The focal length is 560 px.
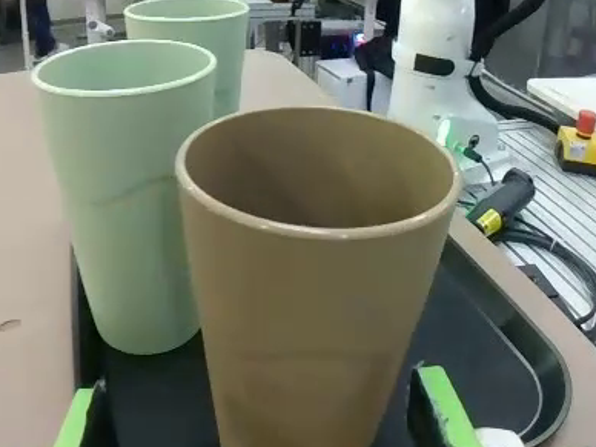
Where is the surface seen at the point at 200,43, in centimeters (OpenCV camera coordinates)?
(-6.1, -11.4, 33.7)

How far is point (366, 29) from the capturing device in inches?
96.01

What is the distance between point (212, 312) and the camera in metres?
0.165

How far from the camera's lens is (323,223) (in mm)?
219

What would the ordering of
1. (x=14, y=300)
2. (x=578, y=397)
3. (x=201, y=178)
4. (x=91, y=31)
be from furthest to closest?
(x=91, y=31) > (x=14, y=300) > (x=578, y=397) > (x=201, y=178)

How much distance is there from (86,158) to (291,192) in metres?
0.088

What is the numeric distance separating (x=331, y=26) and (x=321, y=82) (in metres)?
0.560

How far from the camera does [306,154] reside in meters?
0.207

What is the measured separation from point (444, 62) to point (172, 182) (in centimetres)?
59.5

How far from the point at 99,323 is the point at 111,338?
0.037 ft

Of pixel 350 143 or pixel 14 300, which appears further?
pixel 14 300

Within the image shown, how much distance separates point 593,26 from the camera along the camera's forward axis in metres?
3.086

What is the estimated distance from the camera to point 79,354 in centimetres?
27.5

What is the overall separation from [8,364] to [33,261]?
10.2cm

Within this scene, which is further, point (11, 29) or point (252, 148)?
point (11, 29)

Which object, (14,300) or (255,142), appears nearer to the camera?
(255,142)

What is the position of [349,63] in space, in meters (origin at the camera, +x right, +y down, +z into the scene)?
(0.222, -0.672, 2.283)

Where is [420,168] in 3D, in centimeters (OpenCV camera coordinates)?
(4.2, -1.9, 18.6)

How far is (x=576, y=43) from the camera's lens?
3248mm

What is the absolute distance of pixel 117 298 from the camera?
274 millimetres

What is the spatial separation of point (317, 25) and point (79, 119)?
2133 mm

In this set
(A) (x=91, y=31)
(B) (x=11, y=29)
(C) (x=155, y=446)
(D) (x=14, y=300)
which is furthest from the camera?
(B) (x=11, y=29)

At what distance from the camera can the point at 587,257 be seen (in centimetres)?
66.3
